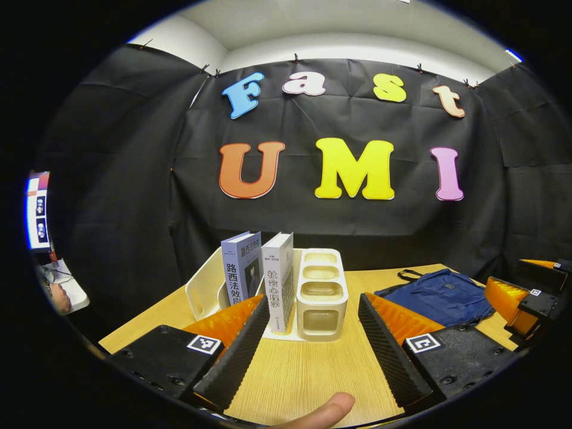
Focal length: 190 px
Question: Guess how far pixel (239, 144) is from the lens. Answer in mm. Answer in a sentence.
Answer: Pixel (239, 144) appears at a camera distance of 782mm.

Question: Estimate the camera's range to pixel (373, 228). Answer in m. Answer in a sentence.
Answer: The range from the camera to pixel (373, 228) is 0.707m.

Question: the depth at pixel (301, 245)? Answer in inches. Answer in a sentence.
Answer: Pixel (301, 245) appears at a camera distance of 29.9in.

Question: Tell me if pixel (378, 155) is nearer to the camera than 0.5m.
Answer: no

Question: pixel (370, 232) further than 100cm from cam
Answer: no

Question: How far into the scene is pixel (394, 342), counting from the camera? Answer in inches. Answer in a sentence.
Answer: Relative to the camera, pixel (394, 342) sits at a depth of 2.4in.

